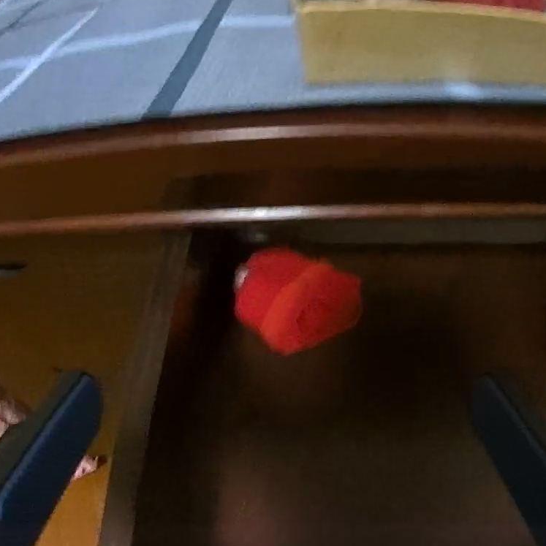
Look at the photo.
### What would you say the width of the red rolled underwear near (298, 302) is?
Around 7.1 cm

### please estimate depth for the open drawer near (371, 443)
Around 20.7 cm

